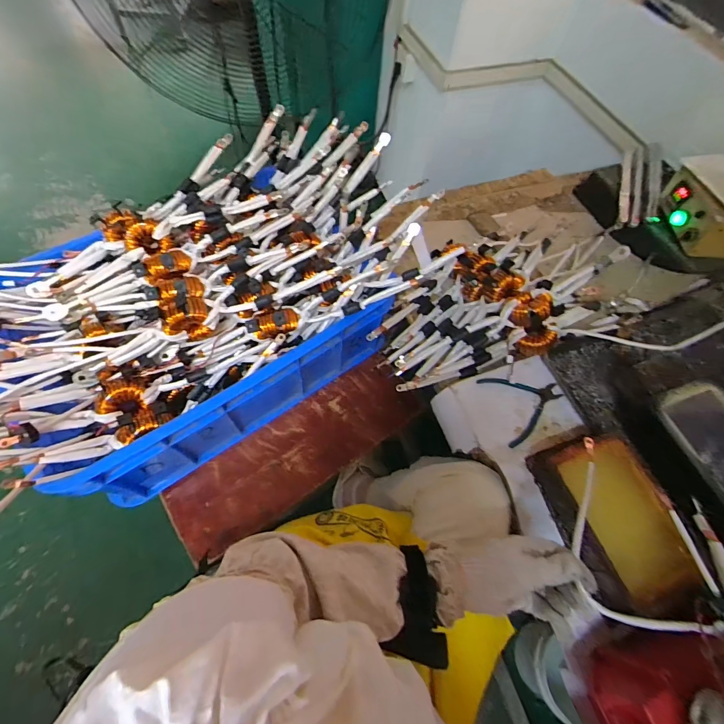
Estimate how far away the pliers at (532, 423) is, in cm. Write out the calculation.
Opposite edges: (476, 383), (556, 383)
True size parallel to the image plane ≈ 14.0 cm
Size in the image = 556 - 476 = 80 px
Focal length ≈ 360 px
Depth = focal length × true size / size in the image = 360 × 14.0 / 80 = 63.0 cm
